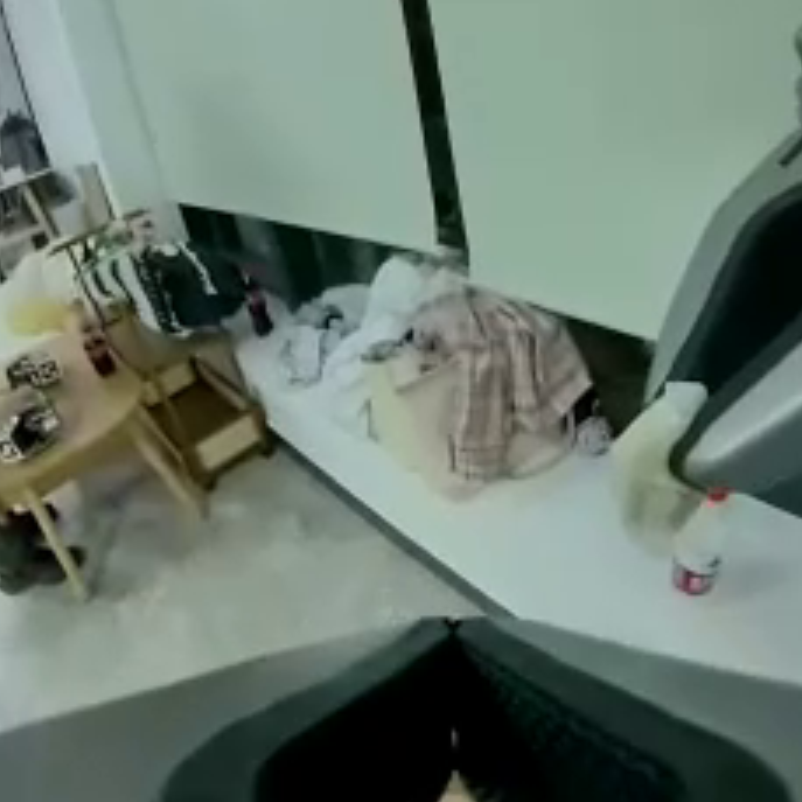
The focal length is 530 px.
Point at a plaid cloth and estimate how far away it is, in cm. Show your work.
Pixel: (523, 376)
Edges: (479, 291), (523, 431)
Size in pixels = sqrt((523 - 479)^2 + (431 - 291)^2) = 147 px
Physical size: about 25.5 cm
Depth = focal length * physical size / size in pixels = 530 * 25.5 / 147 = 91.9 cm
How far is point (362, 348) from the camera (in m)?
0.99
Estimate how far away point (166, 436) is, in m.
1.68
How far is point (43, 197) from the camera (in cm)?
293.0
